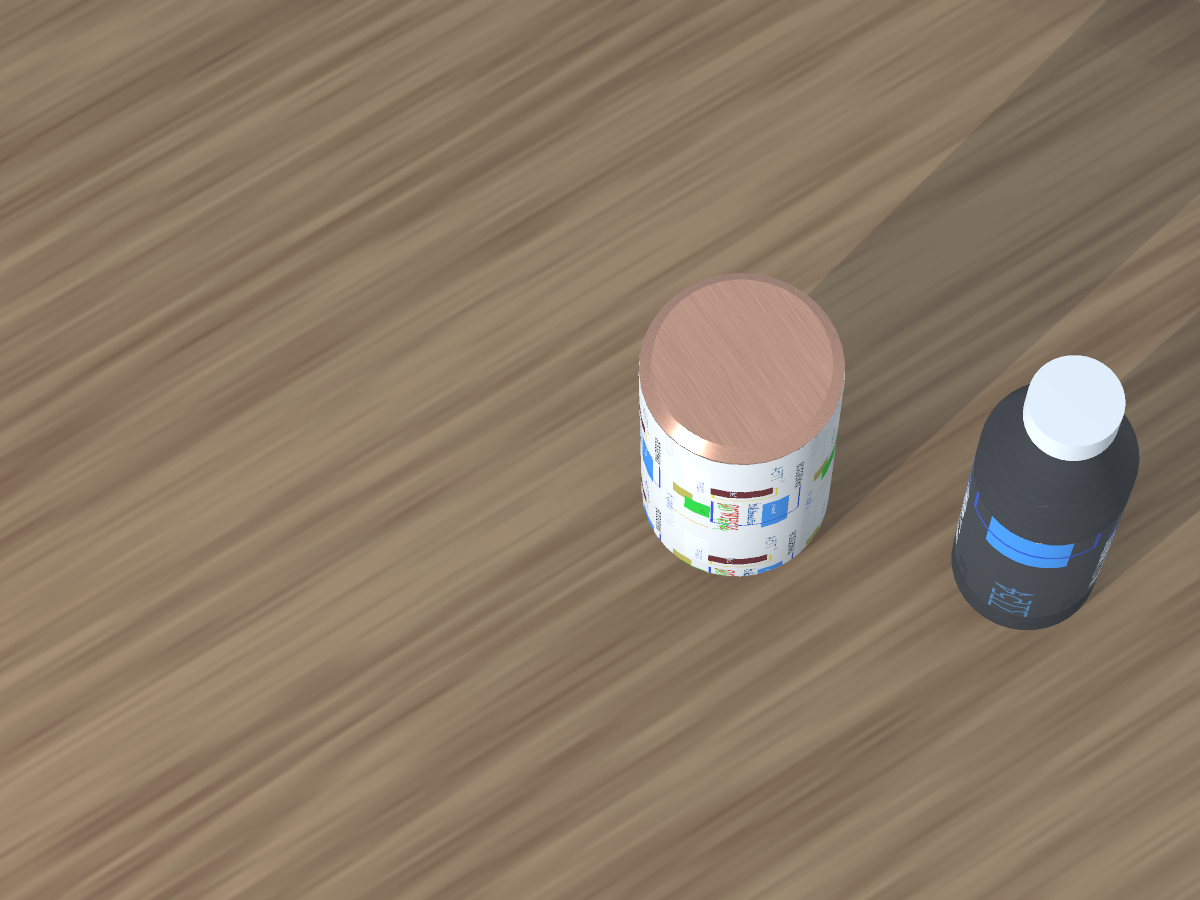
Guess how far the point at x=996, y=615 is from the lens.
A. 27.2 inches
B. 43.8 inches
B
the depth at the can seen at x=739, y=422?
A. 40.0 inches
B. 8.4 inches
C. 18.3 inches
A
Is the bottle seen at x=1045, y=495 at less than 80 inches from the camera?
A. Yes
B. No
A
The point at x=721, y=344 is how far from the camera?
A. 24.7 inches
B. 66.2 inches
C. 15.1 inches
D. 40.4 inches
D
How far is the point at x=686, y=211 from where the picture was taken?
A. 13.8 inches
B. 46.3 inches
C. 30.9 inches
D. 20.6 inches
B
